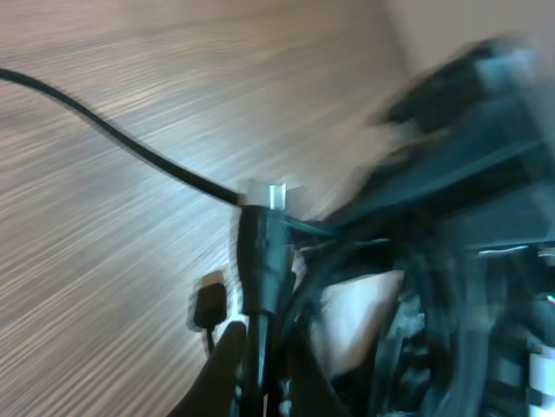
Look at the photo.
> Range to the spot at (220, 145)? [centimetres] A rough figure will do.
34
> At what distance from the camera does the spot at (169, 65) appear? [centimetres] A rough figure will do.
32
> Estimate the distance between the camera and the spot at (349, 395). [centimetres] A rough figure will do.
39
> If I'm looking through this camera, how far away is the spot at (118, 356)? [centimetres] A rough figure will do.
24
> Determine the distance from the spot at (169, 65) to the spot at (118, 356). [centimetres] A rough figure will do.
23
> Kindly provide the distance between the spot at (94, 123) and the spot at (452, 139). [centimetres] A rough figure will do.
23
